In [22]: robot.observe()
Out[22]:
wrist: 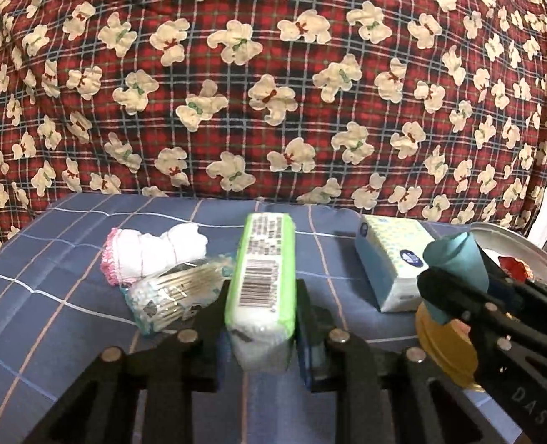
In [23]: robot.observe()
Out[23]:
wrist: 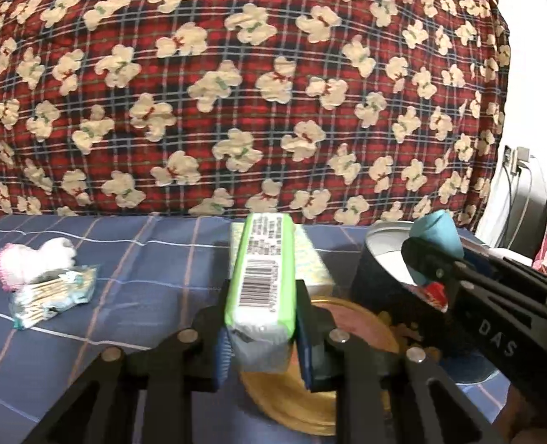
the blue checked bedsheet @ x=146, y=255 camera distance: 29.7 cm
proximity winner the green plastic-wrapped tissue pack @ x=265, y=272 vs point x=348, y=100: the green plastic-wrapped tissue pack @ x=265, y=272
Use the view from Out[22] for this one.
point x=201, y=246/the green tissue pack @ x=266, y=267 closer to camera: the green tissue pack @ x=266, y=267
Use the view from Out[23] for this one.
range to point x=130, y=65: 27.3 cm
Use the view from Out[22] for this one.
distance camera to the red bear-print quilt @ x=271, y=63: 30.5 cm
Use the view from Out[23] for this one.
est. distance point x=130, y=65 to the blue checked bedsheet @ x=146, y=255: 27.4 cm
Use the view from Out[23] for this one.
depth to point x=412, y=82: 41.0 cm
